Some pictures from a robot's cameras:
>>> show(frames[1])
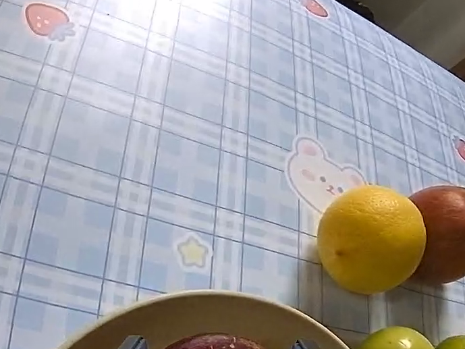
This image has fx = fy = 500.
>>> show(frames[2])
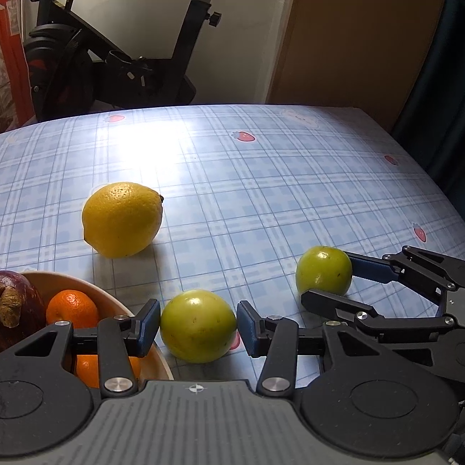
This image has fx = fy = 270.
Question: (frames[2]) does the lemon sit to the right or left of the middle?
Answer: left

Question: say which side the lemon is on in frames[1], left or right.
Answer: right

